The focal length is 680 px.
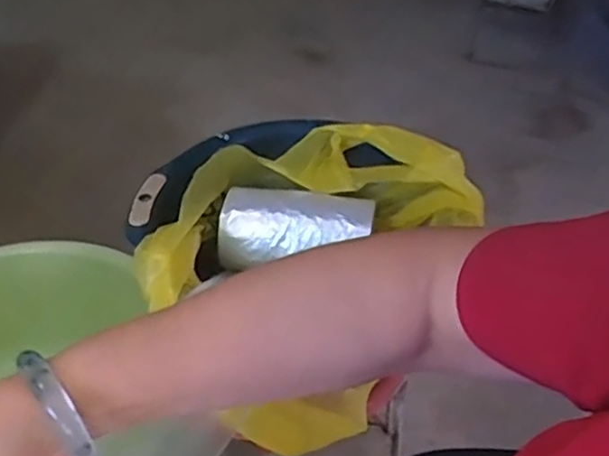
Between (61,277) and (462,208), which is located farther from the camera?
(61,277)

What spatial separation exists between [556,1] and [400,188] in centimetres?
105.9

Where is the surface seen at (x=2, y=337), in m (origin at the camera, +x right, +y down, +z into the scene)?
(-0.485, 0.176, 1.076)

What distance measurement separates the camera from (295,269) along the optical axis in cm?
36.1

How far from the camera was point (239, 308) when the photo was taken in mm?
343

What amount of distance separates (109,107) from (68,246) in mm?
602

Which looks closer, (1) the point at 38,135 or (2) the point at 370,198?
(2) the point at 370,198

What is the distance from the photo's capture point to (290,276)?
35.7cm

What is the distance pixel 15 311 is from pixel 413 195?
712 millimetres

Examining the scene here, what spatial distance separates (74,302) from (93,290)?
0.036 metres

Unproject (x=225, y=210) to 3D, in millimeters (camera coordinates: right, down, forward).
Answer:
(-84, -18, 719)

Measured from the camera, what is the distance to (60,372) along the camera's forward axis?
32.2 cm

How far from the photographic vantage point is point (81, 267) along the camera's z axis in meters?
1.115

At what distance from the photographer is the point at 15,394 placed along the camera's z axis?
0.307 m

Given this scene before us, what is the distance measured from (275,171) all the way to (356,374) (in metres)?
0.405

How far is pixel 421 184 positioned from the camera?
68.6 cm

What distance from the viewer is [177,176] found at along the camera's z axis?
72.9 cm

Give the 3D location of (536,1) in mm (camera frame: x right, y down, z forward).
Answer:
(533, -522, 1560)

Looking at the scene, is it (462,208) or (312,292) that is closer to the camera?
(312,292)

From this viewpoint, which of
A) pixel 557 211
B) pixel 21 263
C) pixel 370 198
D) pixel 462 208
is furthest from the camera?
pixel 557 211

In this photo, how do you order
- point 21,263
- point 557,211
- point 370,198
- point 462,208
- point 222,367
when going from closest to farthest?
point 222,367 < point 462,208 < point 370,198 < point 21,263 < point 557,211

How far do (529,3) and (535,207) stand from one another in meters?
0.477

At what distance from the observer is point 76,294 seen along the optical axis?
1.116 meters
